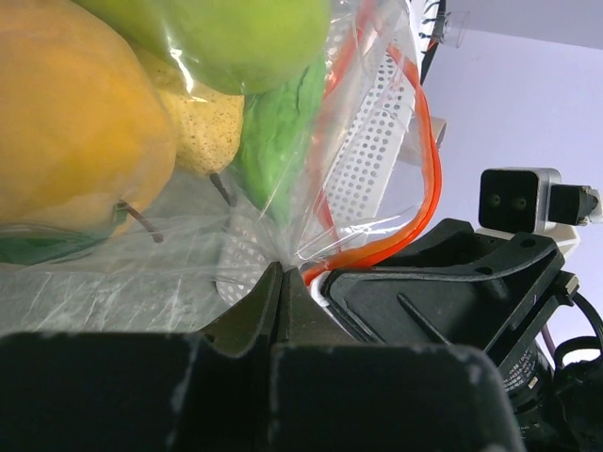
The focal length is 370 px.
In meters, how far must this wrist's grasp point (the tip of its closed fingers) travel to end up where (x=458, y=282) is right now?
0.085

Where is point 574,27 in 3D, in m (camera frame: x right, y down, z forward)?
(0.516, -0.378, 0.688)

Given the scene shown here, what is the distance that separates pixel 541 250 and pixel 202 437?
0.195 m

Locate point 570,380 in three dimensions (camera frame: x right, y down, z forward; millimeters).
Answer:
(155, 88, 210)

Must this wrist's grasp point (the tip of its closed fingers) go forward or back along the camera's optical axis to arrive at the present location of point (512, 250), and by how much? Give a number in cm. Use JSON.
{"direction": "forward", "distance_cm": 4.0}

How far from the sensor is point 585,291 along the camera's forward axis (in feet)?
2.207

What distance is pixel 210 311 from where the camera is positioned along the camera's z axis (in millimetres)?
387

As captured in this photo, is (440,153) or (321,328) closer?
(321,328)

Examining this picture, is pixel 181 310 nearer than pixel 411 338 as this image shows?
No

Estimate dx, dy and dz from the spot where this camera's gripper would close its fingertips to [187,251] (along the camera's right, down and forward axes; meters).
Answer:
(-0.091, 0.002, 0.167)

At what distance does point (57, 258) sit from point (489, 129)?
805 millimetres

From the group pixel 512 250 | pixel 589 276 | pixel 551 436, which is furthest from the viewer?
pixel 589 276

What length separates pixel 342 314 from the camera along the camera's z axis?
0.152 meters

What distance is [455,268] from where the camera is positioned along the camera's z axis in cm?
17.7

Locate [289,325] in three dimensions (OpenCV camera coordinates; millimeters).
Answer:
(-2, 22, 84)

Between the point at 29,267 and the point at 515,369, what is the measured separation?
0.270 metres

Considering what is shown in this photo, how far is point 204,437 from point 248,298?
2.45 inches

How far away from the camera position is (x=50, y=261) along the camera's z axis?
0.210m

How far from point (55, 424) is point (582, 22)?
0.924 m

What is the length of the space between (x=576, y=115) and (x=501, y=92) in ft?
0.470

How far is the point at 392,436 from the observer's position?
28 mm

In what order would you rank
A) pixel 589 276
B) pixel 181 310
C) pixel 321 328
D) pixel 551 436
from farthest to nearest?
pixel 589 276 > pixel 181 310 > pixel 551 436 > pixel 321 328

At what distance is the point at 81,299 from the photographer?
0.786ft

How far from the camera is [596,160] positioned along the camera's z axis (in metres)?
0.693

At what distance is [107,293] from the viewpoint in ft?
0.841

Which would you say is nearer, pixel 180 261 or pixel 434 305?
pixel 434 305

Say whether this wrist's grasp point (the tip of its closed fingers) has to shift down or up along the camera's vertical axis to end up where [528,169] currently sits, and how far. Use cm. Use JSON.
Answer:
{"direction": "up", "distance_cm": 5.5}
